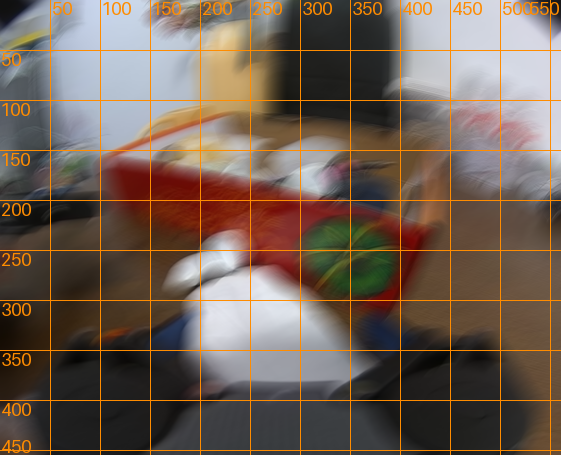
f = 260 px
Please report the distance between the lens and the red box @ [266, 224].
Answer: 16.1 centimetres.
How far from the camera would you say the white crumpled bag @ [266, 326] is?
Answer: 12.3 centimetres.
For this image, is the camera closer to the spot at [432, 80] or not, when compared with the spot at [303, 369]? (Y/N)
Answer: N.
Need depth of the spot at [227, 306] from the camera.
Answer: 13.1 centimetres.
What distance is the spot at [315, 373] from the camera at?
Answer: 10.5 centimetres.
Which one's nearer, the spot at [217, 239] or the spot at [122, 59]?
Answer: The spot at [217, 239].
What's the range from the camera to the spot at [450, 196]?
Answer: 31.5 centimetres.
